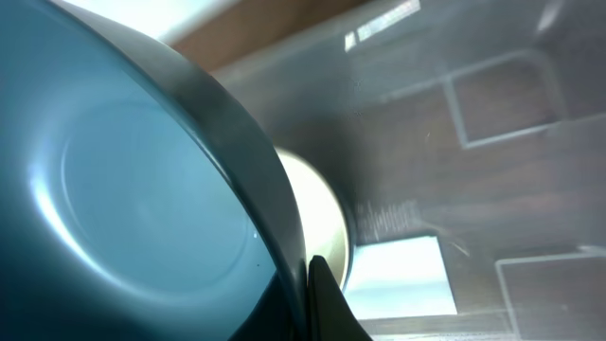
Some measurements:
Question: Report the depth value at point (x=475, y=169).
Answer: Around 27.5 cm.

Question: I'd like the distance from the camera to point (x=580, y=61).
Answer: Approximately 24.8 cm.

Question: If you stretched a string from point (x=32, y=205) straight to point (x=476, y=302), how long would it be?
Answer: It comes to 32.5 cm.

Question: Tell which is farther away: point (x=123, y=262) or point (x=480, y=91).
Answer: Point (x=480, y=91) is the farther one.

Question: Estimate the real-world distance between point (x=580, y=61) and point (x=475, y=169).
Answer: Best guess: 11.6 cm.

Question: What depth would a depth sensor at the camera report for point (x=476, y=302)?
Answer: 27.1 cm, roughly.

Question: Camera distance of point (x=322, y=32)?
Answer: Roughly 34.7 cm.

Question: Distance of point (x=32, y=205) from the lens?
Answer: Roughly 13.7 cm.

